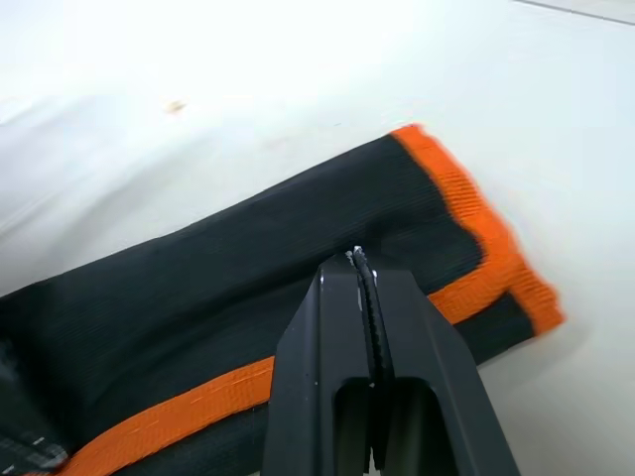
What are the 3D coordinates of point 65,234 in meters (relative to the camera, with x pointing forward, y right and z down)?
(0.150, -0.098, 0.000)

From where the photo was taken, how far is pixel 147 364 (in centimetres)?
10.2

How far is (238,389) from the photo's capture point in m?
0.09

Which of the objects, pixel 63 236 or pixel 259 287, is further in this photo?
pixel 63 236

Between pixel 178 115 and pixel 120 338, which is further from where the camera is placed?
pixel 178 115

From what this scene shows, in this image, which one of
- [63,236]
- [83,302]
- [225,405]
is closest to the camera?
[225,405]

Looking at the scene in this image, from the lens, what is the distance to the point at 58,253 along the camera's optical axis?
14.5 cm

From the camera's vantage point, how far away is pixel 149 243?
0.405ft

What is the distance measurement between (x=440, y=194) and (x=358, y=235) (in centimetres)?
2.7

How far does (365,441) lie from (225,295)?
0.188 ft

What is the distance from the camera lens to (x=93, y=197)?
0.518ft

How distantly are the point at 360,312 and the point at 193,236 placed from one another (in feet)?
0.24

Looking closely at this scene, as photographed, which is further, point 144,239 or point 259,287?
point 144,239

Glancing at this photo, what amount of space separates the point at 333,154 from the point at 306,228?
0.04 m

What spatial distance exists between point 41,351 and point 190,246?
5.0 centimetres

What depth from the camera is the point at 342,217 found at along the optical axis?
4.41 inches

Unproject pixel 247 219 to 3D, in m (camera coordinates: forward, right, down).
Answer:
(0.121, -0.022, -0.005)

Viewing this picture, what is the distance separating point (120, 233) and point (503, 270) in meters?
0.13

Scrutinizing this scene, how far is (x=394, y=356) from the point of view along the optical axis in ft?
0.20

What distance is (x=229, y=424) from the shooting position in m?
0.09

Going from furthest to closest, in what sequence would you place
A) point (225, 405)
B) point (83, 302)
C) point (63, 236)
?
point (63, 236), point (83, 302), point (225, 405)

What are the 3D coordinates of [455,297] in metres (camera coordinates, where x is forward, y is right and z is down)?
(0.094, 0.034, 0.015)

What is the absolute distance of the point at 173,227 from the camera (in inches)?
5.45
